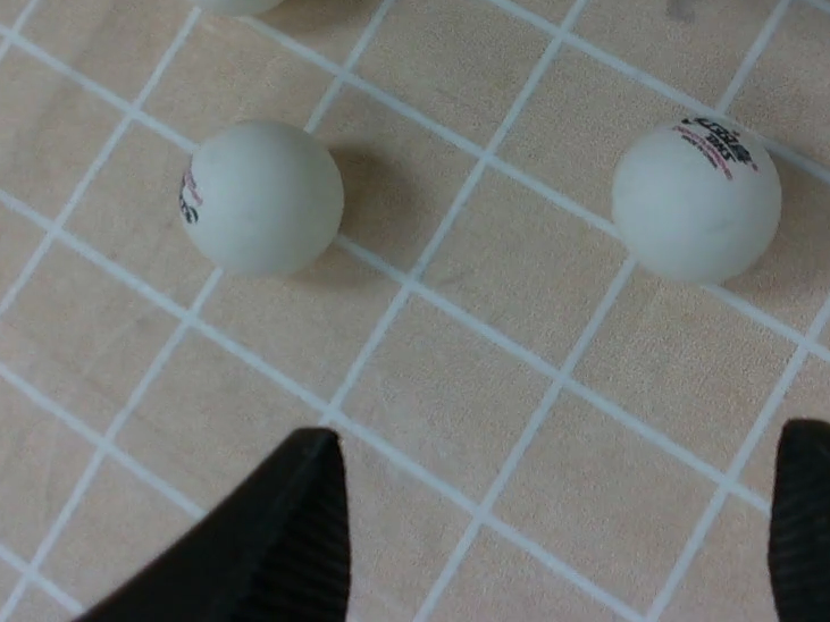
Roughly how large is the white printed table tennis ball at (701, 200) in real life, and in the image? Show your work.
Actual size ~ 3.8 cm
Endpoints: (612, 200), (780, 200)
Size in pixels = 780 - 612 = 168 px
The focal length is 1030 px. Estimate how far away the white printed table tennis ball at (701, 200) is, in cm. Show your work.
Depth = focal length * actual size / size in pixels = 1030 * 3.8 / 168 = 23.3 cm
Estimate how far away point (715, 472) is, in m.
0.256
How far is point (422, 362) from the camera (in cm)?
27.1
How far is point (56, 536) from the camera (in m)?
0.278
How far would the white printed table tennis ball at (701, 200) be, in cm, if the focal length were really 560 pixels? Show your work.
Depth = focal length * actual size / size in pixels = 560 * 3.8 / 168 = 12.7 cm
